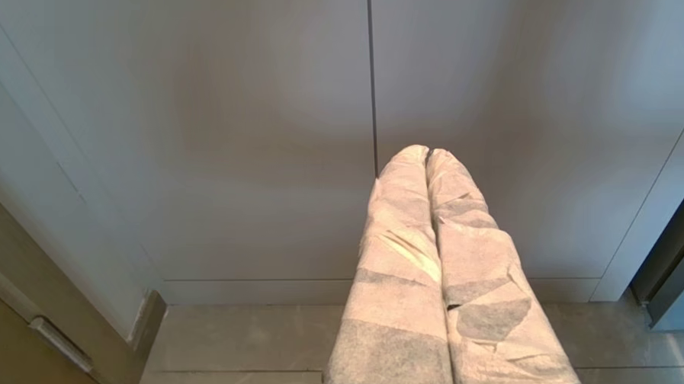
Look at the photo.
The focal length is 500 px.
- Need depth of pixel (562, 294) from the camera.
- The camera is 1058 mm from pixel (562, 294).
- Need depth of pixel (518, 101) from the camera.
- The camera is 677 mm from pixel (518, 101).
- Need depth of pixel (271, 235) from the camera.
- The camera is 938 mm from pixel (271, 235).
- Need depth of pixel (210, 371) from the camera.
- The camera is 1049 mm from pixel (210, 371).
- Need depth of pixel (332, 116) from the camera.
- The camera is 714 mm from pixel (332, 116).
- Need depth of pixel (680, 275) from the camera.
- The camera is 885 mm from pixel (680, 275).
